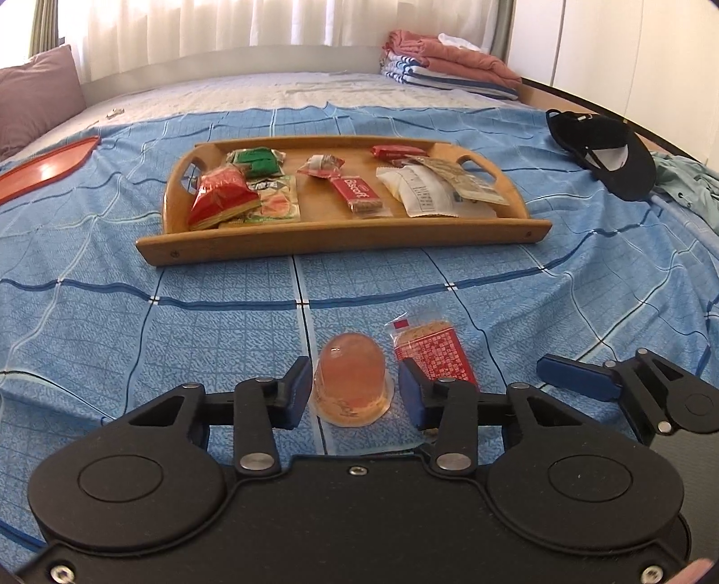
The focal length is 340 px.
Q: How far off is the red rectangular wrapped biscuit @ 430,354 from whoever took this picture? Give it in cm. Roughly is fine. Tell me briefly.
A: Somewhere near 18 cm.
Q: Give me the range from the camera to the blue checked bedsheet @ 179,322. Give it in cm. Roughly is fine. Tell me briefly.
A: About 19 cm from the camera.
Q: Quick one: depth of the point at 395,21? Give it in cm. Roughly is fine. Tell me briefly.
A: About 128 cm from the camera.
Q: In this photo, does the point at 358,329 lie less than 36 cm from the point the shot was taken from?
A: Yes
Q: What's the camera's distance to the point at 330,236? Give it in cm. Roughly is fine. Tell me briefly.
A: 25 cm or so.
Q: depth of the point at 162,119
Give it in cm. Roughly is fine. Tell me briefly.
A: Roughly 62 cm.
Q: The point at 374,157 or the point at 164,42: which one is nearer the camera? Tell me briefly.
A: Should be the point at 374,157.
